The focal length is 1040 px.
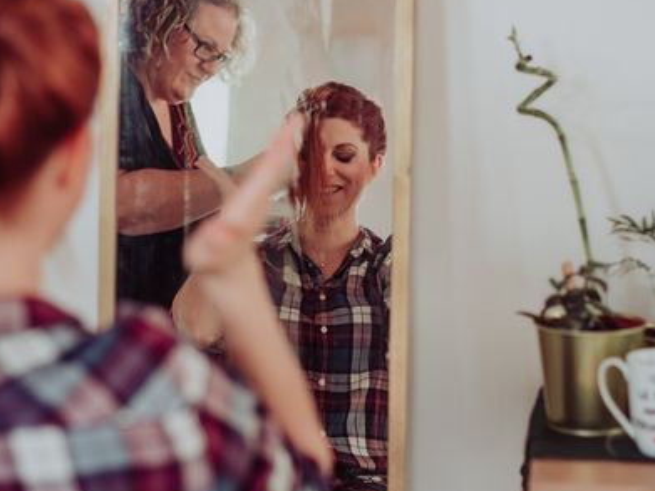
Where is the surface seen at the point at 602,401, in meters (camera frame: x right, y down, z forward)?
(0.40, 0.23, 1.52)

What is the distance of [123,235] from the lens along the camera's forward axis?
1.89m

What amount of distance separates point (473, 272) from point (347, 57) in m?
0.44

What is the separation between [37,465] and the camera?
84 centimetres

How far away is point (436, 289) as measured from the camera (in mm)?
1845

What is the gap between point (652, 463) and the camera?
144 cm

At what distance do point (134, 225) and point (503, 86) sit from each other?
70 cm

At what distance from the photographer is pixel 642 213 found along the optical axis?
1781 millimetres

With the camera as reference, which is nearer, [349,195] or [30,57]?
[30,57]

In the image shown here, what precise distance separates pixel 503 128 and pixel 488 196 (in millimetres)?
122

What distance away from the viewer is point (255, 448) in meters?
0.91

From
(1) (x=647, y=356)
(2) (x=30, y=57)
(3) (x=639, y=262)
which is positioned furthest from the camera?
(3) (x=639, y=262)

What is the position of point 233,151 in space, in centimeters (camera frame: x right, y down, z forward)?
(-16, -16, 180)

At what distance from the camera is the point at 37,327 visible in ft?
2.94

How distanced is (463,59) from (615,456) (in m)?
0.73

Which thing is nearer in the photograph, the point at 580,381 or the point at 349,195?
the point at 580,381

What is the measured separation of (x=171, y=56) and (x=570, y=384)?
88cm

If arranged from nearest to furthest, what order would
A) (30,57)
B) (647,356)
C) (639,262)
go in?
(30,57), (647,356), (639,262)

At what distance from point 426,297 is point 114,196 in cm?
59

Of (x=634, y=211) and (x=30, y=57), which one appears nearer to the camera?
(x=30, y=57)

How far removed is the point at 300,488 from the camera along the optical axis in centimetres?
95

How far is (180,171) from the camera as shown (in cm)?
184

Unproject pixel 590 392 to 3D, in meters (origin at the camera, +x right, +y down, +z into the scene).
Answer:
(0.38, 0.21, 1.51)
